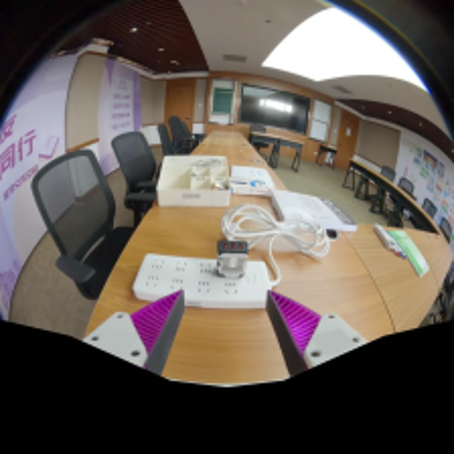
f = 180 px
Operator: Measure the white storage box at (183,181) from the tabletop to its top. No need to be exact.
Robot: It stands 10 cm high.
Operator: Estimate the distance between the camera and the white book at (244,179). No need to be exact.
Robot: The depth is 65 cm.
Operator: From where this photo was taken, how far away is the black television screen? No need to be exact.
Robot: It's about 440 cm away.
